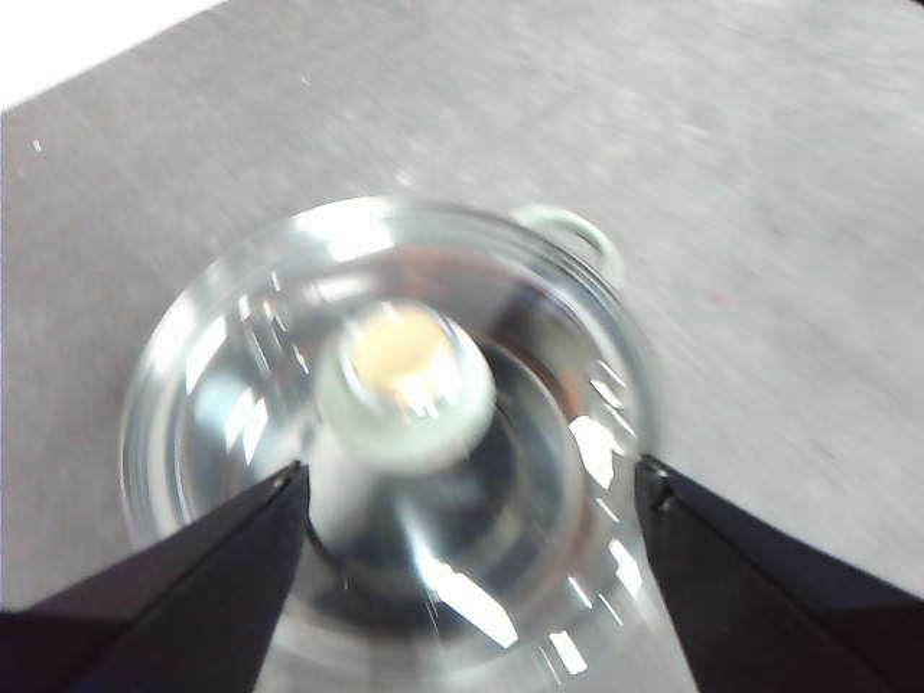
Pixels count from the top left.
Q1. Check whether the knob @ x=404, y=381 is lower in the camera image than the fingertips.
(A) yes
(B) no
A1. B

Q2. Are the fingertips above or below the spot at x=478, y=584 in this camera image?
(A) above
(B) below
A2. A

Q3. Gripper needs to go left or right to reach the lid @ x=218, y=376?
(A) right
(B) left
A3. B

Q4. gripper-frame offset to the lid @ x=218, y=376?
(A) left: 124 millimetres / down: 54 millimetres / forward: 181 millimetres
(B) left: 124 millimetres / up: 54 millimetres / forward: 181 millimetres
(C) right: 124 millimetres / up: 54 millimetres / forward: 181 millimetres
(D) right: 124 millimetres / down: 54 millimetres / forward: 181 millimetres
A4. A

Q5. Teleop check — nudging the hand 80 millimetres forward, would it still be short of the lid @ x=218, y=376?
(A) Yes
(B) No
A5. A

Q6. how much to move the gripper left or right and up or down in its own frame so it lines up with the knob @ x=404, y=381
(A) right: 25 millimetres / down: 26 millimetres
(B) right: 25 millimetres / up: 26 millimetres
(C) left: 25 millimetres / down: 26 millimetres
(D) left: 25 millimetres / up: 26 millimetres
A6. C

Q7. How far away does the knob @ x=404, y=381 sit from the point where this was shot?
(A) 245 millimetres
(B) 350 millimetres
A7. A

